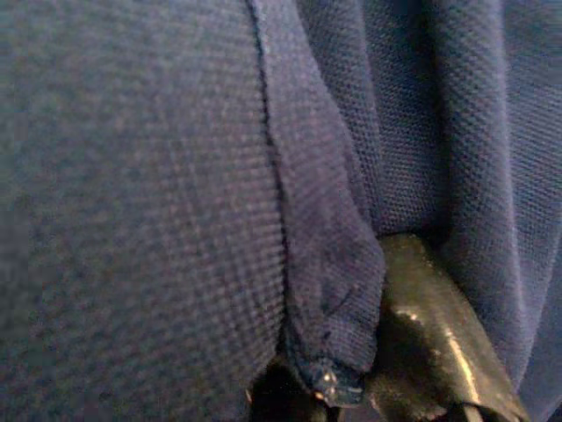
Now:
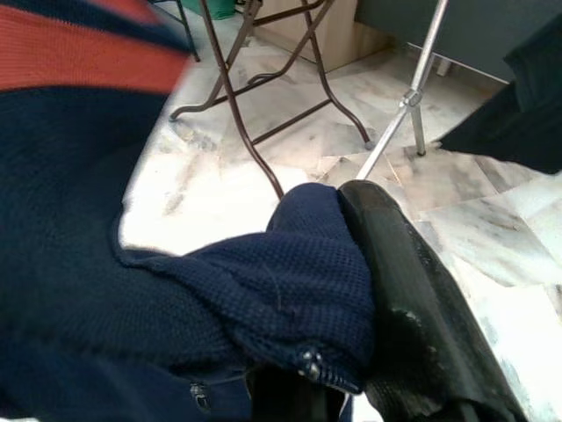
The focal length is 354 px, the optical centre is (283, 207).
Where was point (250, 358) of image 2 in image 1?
on the gripper
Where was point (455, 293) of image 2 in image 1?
on the gripper
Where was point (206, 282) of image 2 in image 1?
on the gripper
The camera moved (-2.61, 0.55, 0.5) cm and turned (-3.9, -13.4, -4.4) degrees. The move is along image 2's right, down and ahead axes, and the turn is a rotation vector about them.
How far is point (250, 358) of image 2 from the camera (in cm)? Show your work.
Match in image 1: it moves with the camera, so can't triangulate
Estimated depth ≈ 5.5 cm
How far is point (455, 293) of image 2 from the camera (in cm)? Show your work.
Match in image 1: it moves with the camera, so can't triangulate
Estimated depth ≈ 6.0 cm
